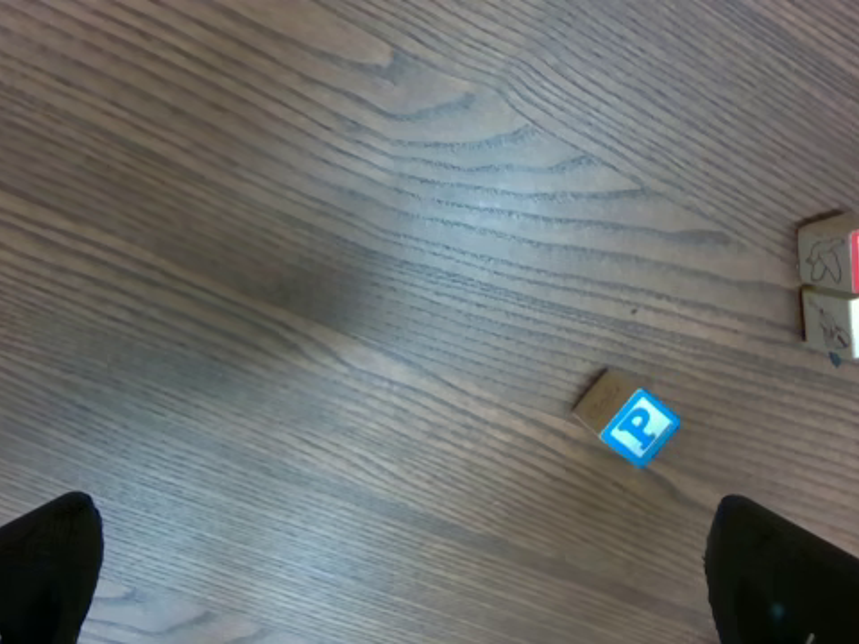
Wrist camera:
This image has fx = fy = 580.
Prompt: State whether the cream-faced block at (852, 322) appears left or right of the gripper.
Response: right

Prompt: camera to the cream-faced block at (852, 322) distance pls
(in cm) Just the number.
Response: 27.3

